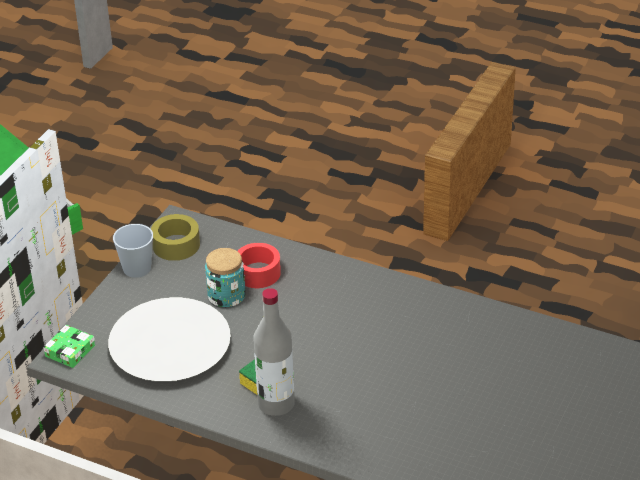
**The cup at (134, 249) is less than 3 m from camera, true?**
no

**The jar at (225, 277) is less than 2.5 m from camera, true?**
no

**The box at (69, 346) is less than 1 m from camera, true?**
no

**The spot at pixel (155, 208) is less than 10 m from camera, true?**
yes

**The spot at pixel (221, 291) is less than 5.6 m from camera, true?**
yes

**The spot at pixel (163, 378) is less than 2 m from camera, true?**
no

